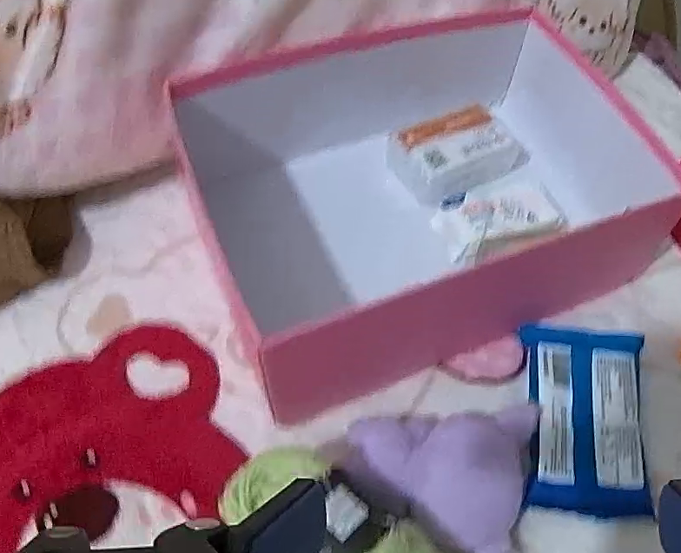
From the camera's viewpoint, the farther of the spot at pixel <100, 115> and the spot at pixel <459, 134> is the spot at pixel <459, 134>.
The straight-line distance between the spot at pixel <459, 134> and the spot at pixel <100, 115> is 25.7 centimetres.
In the comparison between the spot at pixel <190, 234> and the spot at pixel <327, 384>, the closer to the camera is the spot at pixel <327, 384>.
A string stretched from the spot at pixel <399, 240> to the spot at pixel <560, 128> would measure 15.6 centimetres.
The spot at pixel <560, 128> is at a depth of 47.3 centimetres.
Along the camera's viewing axis, the spot at pixel <549, 116> is 48.1 centimetres out.
